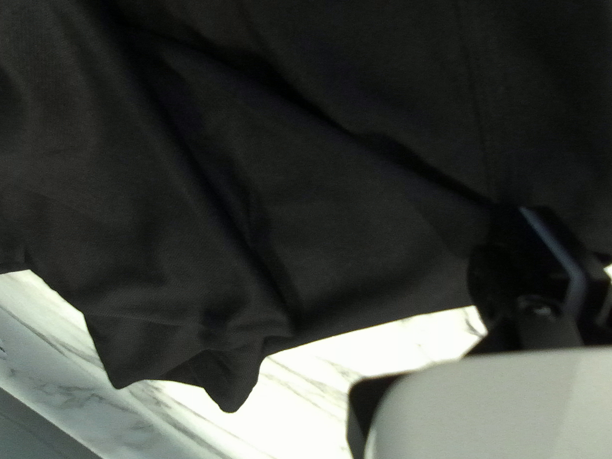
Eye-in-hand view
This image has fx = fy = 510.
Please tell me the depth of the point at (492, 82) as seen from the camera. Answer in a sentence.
Along the camera's viewing axis, the point at (492, 82) is 0.137 meters out.
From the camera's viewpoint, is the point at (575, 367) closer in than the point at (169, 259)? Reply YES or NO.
YES
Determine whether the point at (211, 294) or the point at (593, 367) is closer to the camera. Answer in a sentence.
Depth-wise, of the point at (211, 294) and the point at (593, 367), the nearer is the point at (593, 367).
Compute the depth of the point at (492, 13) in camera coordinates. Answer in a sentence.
The distance from the camera to the point at (492, 13) is 0.126 meters.
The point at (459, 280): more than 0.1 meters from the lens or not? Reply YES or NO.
YES
